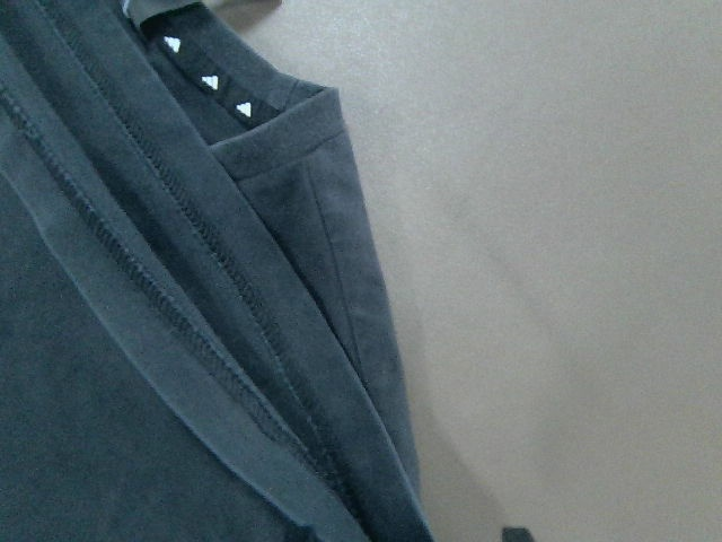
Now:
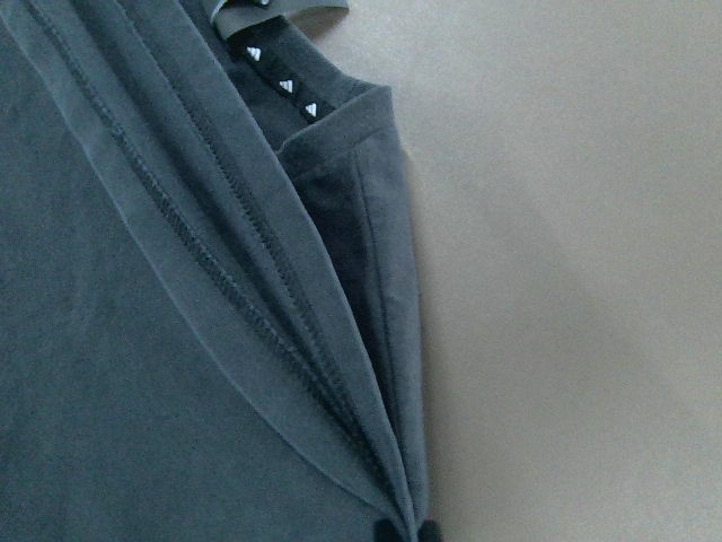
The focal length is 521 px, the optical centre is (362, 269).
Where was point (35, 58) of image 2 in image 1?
[31, 106]
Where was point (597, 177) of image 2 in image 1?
[703, 291]
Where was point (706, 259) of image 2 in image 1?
out of view
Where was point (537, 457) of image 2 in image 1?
out of view
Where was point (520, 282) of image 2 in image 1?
[614, 413]
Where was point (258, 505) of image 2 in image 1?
out of view
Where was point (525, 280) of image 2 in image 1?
[620, 410]
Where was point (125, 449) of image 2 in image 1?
out of view
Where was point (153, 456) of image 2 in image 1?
out of view
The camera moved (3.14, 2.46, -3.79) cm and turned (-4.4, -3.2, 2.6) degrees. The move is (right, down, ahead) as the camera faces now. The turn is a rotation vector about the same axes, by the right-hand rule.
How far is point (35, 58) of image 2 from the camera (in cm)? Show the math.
In image 1: (31, 106)
Lens distortion: small
With the camera's turn undone = (31, 106) rotated by (4.4, 3.2, -2.6) degrees = (55, 82)
Shift in y = 82 − 58 = 24 px
Pixels from centre = 82 − 269 = -187 px
Depth = (focal length × move down − pixels from centre × move ahead) / shift = (521 × 2.46 − (-187) × (-3.79)) / 24 = (1281.66 − 708.73) / 24 = 572.93 / 24 = 23.9 cm
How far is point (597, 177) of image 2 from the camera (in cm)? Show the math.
In image 1: (703, 291)
Lens distortion: small
With the camera's turn undone = (703, 291) rotated by (4.4, 3.2, -2.6) degrees = (746, 234)
Shift in x = 746 − 597 = 149 px
Pixels from centre = 746 − 362 = 384 px
Depth = (focal length × move right − pixels from centre × move ahead) / shift = (521 × 3.14 − 384 × (-3.79)) / 149 = (1635.94 − (-1455.36)) / 149 = 3091.3 / 149 = 20.7 cm
